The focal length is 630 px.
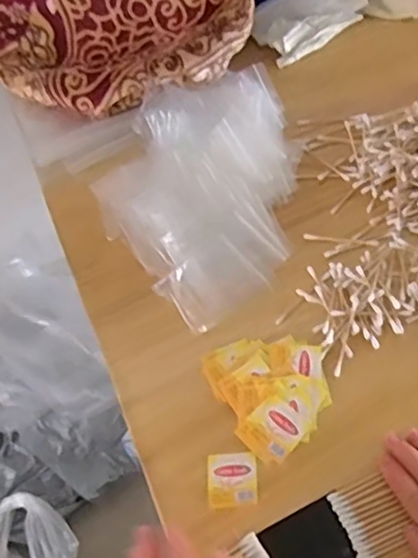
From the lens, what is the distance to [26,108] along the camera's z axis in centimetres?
71.4

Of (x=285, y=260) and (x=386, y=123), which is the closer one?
(x=285, y=260)

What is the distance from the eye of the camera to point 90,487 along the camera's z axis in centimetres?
98.1

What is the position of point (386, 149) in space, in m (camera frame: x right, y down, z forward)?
(0.180, -0.131, 0.627)

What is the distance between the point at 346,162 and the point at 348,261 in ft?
0.392

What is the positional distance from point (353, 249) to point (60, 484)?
0.639 m

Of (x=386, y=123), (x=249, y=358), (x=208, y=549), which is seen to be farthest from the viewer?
(x=386, y=123)

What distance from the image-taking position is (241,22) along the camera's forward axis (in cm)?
68.2

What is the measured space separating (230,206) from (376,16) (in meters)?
0.322

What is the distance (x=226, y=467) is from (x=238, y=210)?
24.7 centimetres

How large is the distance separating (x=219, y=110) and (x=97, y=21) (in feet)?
0.554

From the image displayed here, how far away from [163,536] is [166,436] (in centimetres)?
11.6

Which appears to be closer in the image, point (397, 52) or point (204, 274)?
point (204, 274)

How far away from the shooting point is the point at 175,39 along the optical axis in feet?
2.261

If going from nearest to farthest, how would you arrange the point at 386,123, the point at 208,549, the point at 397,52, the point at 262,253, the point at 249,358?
1. the point at 208,549
2. the point at 249,358
3. the point at 262,253
4. the point at 386,123
5. the point at 397,52

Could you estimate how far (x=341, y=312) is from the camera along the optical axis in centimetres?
55.5

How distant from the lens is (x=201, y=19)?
695 mm

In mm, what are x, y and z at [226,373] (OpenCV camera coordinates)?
(16, 82, 543)

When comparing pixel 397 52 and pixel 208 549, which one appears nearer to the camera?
pixel 208 549

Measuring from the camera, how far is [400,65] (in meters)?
0.748

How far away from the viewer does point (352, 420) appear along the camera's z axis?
51.9 centimetres

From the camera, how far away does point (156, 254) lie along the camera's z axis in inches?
23.77

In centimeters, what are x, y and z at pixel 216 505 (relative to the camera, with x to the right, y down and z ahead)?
(0.6, 17.9, 49.1)
